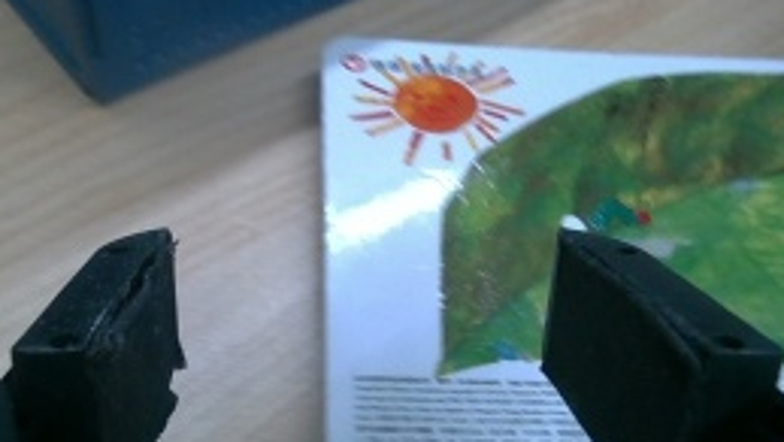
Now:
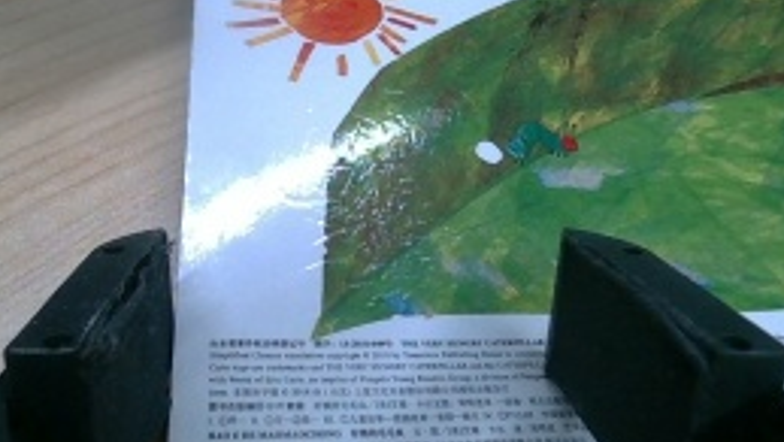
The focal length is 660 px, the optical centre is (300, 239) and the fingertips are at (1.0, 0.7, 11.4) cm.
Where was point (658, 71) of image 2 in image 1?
[720, 154]
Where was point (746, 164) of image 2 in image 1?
out of view
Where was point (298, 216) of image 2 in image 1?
[418, 277]
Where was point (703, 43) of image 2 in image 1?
[761, 129]
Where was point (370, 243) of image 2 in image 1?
[478, 300]
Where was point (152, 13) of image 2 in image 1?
[283, 105]
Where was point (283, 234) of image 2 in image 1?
[406, 291]
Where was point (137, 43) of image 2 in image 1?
[272, 131]
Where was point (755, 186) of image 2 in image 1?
out of view
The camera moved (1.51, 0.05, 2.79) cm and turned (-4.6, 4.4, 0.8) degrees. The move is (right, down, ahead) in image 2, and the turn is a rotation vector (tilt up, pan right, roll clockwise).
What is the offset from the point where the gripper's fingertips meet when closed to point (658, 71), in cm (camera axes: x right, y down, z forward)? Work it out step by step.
In image 1: (720, 154)
Lens distortion: small
With the camera's turn undone = (720, 154) rotated by (4.6, -4.4, -0.8) degrees = (656, 99)
Shift in y = 99 - 71 = 28 px
Pixels from centre = 99 - 239 = -140 px
Depth = (focal length * move down - pixels from centre * move ahead) / shift = (660 * 0.05 - (-140) * 2.79) / 28 = (33 - (-390.6)) / 28 = 423.6 / 28 = 15.1 cm
Right of the camera = (x - centre x) * depth / focal length = (658 - 300) * 15.1 / 660 = 8.2 cm
Down from the camera = (y - centre y) * depth / focal length = (71 - 239) * 15.1 / 660 = -3.8 cm
From the fingertips = (right, down, depth) - fingertips = (8.2, -3.8, 15.1) - (1.0, 0.7, 11.4) = (7.2, -4.5, 3.7) cm
Between the fingers? no
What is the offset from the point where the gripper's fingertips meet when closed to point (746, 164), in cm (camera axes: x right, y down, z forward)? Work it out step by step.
In image 1: out of view, so can't triangulate
Estimated depth ~ 13.5 cm
Right of the camera = (x - centre x) * depth / focal length = (746 - 300) * 13.5 / 660 = 9.1 cm
Down from the camera = (y - centre y) * depth / focal length = (164 - 239) * 13.5 / 660 = -1.5 cm
From the fingertips = (right, down, depth) - fingertips = (9.1, -1.5, 13.5) - (1.0, 0.7, 11.4) = (8.1, -2.2, 2.1) cm
Between the fingers? no
